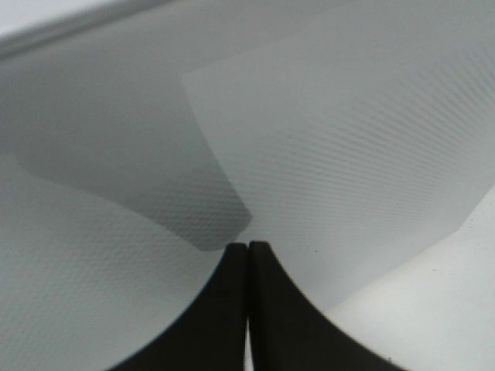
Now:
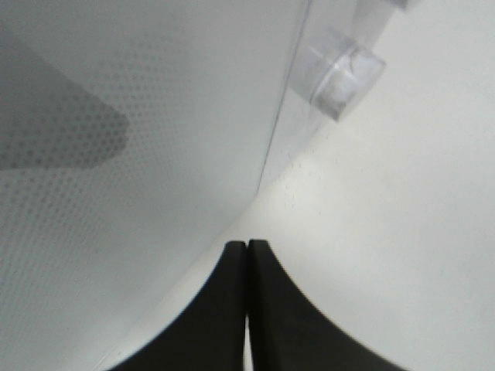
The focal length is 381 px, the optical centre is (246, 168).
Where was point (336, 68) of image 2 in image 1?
out of view
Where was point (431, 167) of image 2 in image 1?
out of view
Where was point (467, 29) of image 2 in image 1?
out of view
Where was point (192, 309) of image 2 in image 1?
on the gripper
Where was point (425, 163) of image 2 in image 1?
out of view
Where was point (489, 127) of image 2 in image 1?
out of view
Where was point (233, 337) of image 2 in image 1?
on the gripper
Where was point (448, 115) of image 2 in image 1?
out of view
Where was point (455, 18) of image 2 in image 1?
out of view
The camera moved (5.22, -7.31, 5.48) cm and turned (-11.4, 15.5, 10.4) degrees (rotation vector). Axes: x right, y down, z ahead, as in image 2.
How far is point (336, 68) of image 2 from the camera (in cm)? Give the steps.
In image 1: out of view, so can't triangulate
Depth by eye ≈ 21.0 cm
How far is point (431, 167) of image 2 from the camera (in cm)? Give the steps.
In image 1: out of view, so can't triangulate
Depth by eye ≈ 31.1 cm
